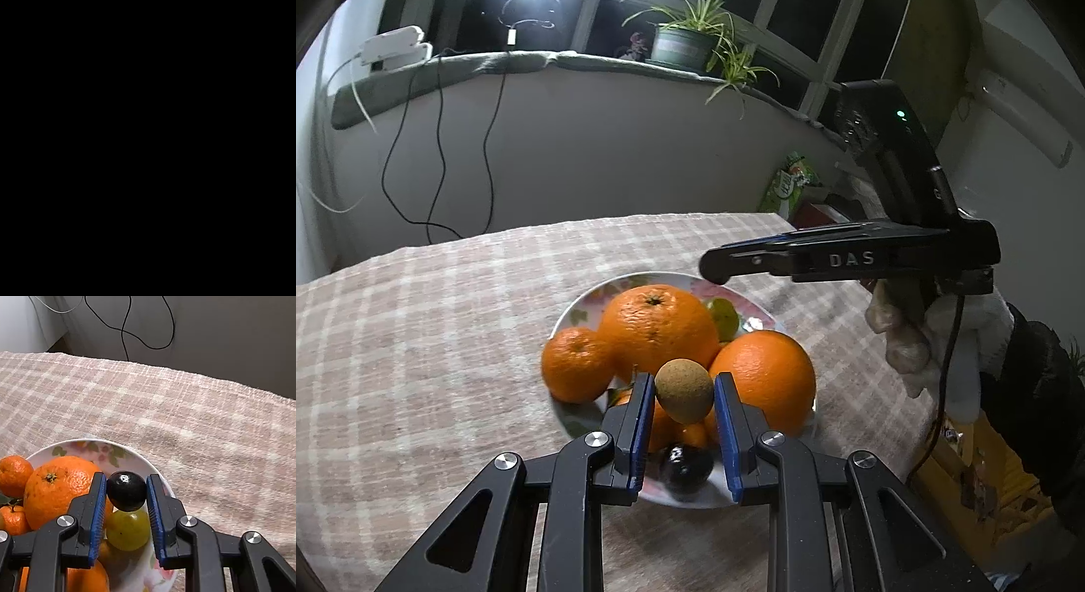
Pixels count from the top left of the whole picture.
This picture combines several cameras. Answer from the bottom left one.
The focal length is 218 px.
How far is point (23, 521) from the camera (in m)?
0.152
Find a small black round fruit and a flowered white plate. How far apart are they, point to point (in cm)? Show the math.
Small black round fruit: at (126, 491), depth ≈ 11.4 cm
Flowered white plate: at (157, 586), depth ≈ 11.5 cm
Gap across the image ≈ 7.6 cm
Depth gap = 11.5 - 11.4 = 0.1 cm
Distance = √(gap across the image² + depth gap²) = √(7.6² + 0.1²) = 7.6 cm
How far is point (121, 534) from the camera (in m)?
0.136
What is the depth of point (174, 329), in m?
0.521
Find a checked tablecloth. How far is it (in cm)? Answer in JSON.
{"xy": [246, 449], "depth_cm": 19.1}
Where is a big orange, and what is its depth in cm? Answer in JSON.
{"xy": [61, 490], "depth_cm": 14.0}
